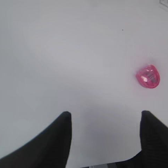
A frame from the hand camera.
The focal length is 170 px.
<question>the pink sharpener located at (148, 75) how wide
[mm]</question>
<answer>Around 39 mm.</answer>
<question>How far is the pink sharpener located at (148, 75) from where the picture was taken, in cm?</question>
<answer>Around 31.2 cm.</answer>
